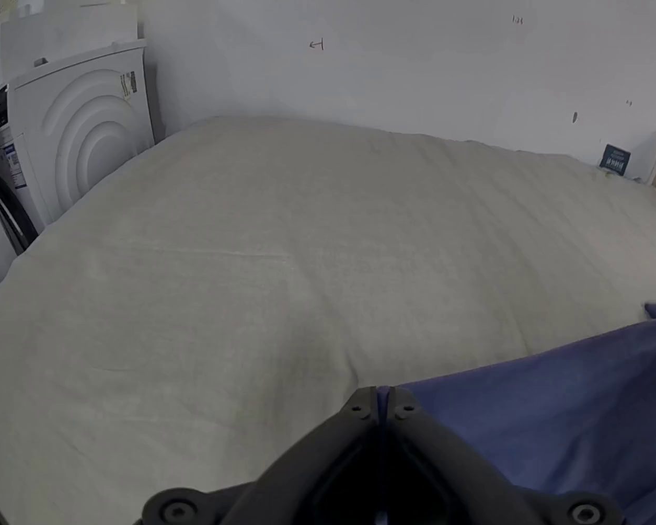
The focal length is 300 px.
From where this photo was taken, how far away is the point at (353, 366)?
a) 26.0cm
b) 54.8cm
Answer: a
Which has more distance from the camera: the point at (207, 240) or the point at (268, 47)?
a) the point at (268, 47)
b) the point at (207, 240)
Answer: a
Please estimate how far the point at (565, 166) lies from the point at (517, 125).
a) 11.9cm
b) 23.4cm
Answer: b
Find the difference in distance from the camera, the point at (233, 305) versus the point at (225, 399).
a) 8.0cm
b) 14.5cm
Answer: a
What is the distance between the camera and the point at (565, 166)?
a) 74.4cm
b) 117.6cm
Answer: a
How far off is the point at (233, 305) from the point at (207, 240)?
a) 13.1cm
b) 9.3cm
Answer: a
